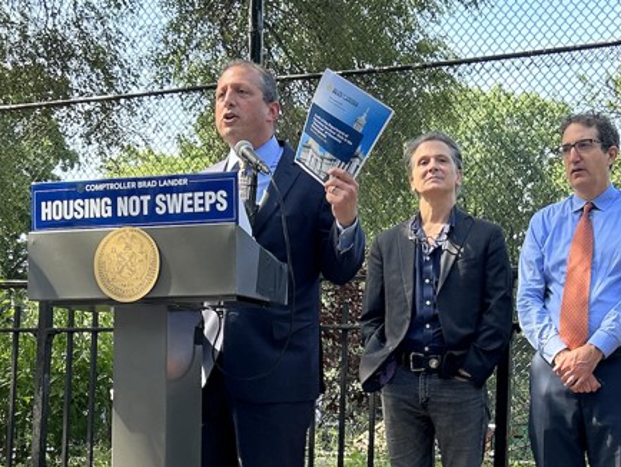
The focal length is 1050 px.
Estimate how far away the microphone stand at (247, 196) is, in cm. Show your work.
Opposite edges: (248, 163), (249, 226)
Physical span across the view ≈ 17.4 cm
Span in the image = sqrt((249 - 248)^2 + (226 - 163)^2) = 63 px
Depth = focal length * physical span / span in the image = 1050 * 17.4 / 63 = 290.0 cm
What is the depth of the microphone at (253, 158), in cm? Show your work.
Opposite edges: (240, 140), (267, 174)
Physical span across the view ≈ 11.1 cm
Span in the image = sqrt((267 - 240)^2 + (174 - 140)^2) = 43 px
Depth = focal length * physical span / span in the image = 1050 * 11.1 / 43 = 271.0 cm
